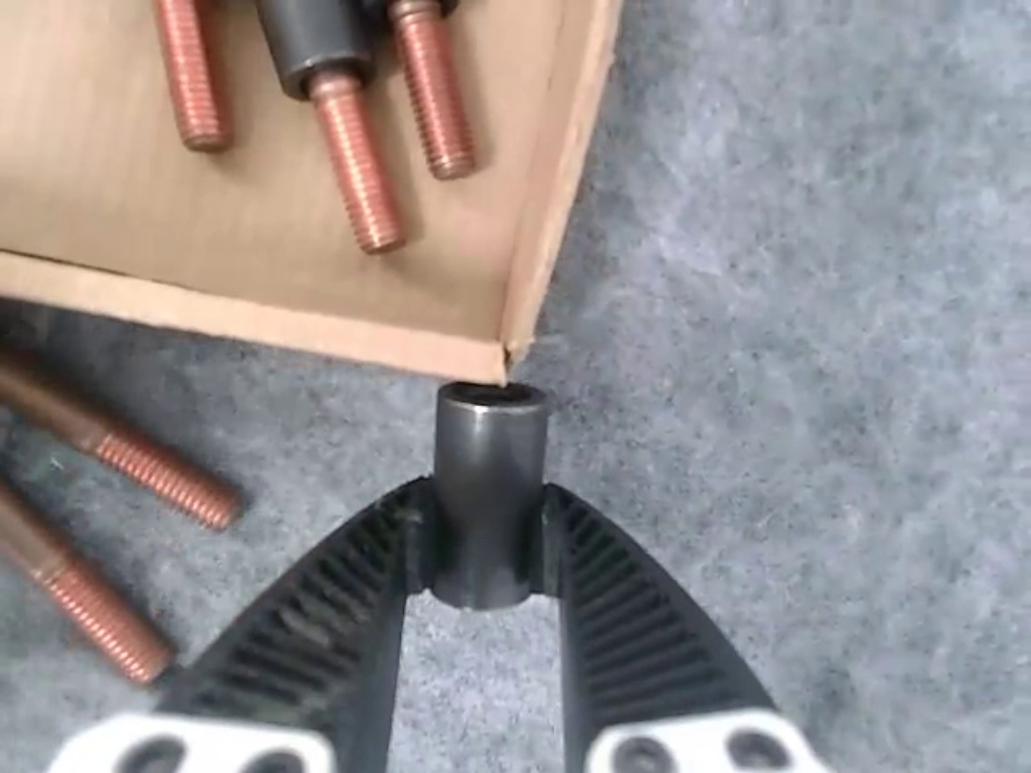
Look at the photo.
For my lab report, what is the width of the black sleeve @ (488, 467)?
Approx. 0.7 in.
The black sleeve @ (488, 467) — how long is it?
Approx. 1.4 in.
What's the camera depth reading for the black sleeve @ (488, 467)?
Approx. 4.6 in.
